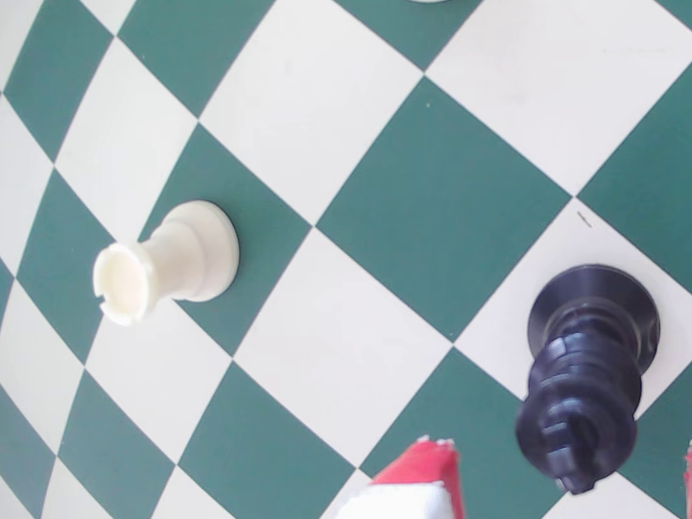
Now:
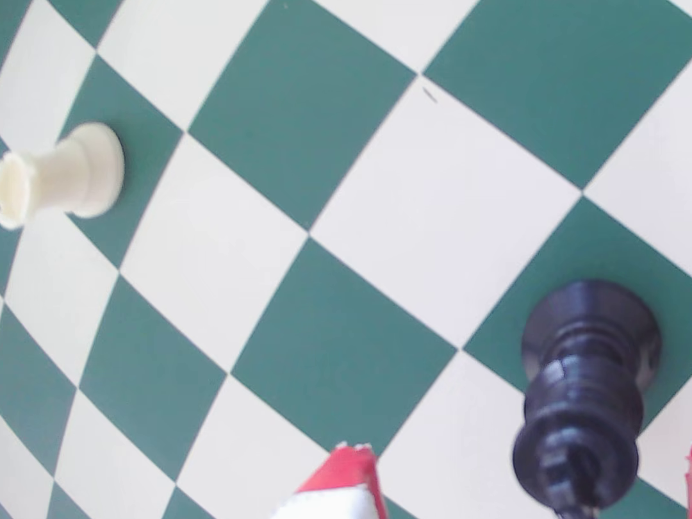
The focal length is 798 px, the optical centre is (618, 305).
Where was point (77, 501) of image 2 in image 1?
out of view
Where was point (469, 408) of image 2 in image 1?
[600, 507]
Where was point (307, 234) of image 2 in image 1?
[452, 345]
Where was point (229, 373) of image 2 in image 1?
[357, 468]
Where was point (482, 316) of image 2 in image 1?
hidden
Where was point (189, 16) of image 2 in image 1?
[316, 105]
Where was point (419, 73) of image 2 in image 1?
[573, 196]
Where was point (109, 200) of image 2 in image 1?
[223, 285]
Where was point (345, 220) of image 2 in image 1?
[490, 334]
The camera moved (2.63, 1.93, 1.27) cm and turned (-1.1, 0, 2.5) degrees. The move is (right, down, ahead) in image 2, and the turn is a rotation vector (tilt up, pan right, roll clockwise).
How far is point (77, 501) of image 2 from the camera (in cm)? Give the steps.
Same point in image 1: out of view, so can't triangulate
Depth ≈ 15.8 cm
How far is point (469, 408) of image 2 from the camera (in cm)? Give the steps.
Same point in image 1: (600, 507)
Lens distortion: too large to triangulate
Depth ≈ 14.8 cm
